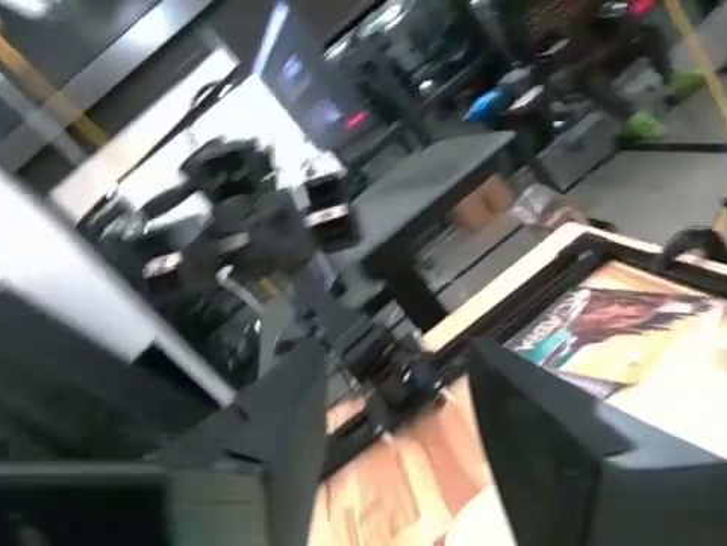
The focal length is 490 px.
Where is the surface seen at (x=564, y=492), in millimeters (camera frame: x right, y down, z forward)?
(28, 30, 67)

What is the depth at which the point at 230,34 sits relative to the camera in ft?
8.48

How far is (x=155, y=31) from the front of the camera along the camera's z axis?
2504mm

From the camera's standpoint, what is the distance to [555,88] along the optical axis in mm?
2353

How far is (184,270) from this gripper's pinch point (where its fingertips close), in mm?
346

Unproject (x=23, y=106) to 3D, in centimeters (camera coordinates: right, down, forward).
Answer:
(-177.1, -86.3, 250.2)

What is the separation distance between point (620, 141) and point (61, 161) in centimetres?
346.2

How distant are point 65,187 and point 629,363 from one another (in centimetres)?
294.6

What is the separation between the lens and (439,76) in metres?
3.19

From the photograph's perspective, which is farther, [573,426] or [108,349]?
[108,349]

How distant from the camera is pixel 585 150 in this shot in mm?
3457

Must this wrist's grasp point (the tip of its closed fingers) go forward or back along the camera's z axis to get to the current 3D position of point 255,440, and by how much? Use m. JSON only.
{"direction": "back", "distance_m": 0.047}

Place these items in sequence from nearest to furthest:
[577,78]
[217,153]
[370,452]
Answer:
[217,153] < [370,452] < [577,78]

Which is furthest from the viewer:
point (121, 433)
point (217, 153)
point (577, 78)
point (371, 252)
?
point (121, 433)

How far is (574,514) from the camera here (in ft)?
0.21

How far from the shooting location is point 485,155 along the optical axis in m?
1.12

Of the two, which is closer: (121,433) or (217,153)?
(217,153)

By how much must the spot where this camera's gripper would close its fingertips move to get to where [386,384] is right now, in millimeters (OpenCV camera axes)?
(25, 146, 616)

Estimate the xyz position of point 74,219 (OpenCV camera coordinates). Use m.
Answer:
(-1.631, -0.303, 2.727)

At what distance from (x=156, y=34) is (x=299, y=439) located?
9.652ft

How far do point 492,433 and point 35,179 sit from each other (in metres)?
3.19

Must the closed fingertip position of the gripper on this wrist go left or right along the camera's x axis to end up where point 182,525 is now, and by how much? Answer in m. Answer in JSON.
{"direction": "left", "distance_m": 0.023}

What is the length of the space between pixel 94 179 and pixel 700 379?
2.94 m

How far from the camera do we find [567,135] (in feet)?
11.89

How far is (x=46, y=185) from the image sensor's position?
2.66m

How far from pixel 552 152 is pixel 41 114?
10.797ft
